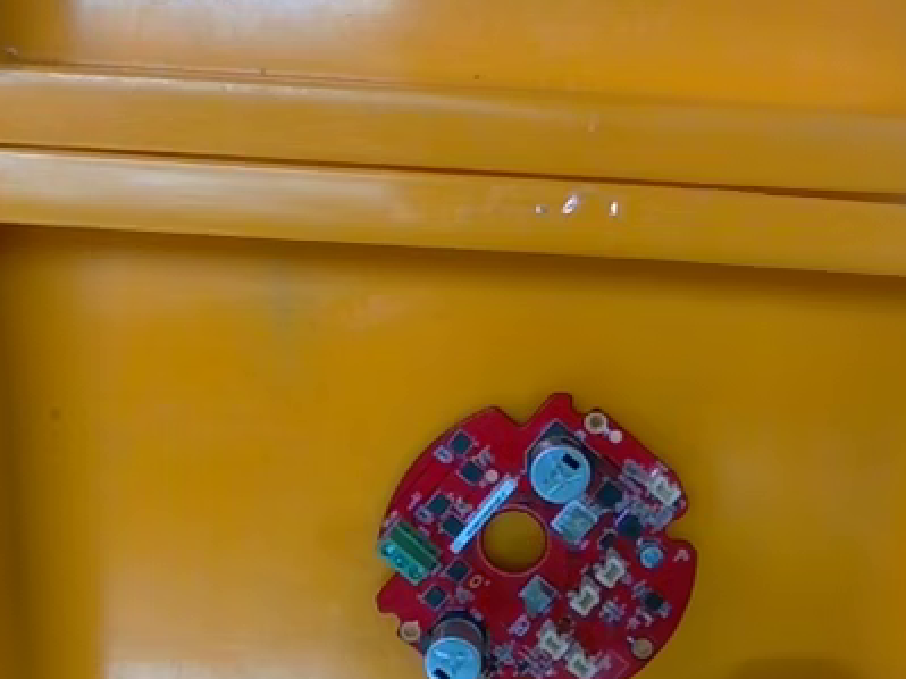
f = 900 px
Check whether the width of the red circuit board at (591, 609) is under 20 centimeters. yes
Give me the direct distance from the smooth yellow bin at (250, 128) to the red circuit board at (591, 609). approx 165 millimeters
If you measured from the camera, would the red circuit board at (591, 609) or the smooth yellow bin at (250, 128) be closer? Pretty sure it's the smooth yellow bin.
